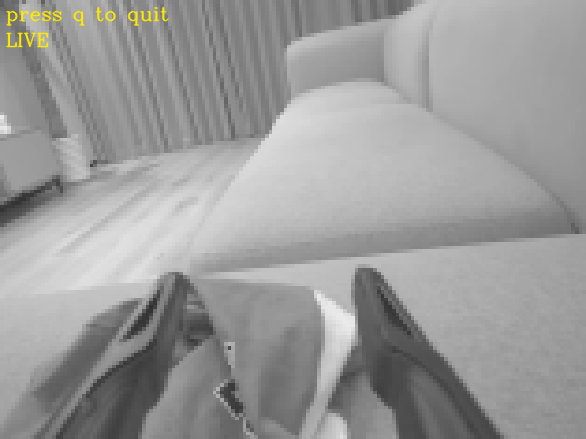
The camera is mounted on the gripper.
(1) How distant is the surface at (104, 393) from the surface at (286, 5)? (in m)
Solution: 3.73
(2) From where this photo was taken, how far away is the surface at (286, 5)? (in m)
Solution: 3.38
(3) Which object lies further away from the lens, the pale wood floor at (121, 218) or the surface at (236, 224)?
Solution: pale wood floor at (121, 218)
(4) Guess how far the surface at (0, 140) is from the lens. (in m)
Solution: 2.39
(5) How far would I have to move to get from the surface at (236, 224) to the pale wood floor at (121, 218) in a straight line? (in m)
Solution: 1.64
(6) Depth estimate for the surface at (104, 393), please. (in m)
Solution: 0.07
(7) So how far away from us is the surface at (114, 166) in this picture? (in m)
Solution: 3.60
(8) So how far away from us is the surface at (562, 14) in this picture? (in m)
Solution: 0.60
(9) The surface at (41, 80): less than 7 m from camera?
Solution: Yes
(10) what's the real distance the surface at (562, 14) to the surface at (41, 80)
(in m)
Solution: 3.38
